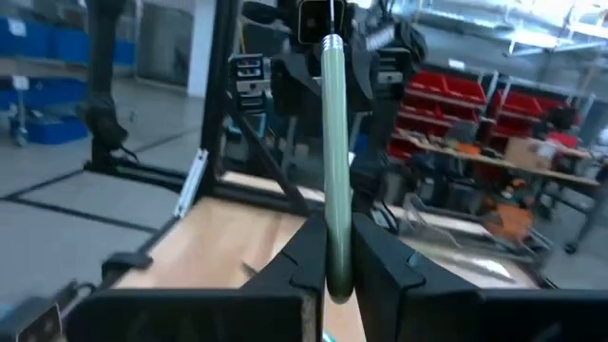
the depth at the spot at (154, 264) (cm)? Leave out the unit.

44.6

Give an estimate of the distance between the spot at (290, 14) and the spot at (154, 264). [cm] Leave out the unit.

38.7

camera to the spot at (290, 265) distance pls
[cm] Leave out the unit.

6.7

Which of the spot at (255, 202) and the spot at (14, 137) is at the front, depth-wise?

spot at (255, 202)

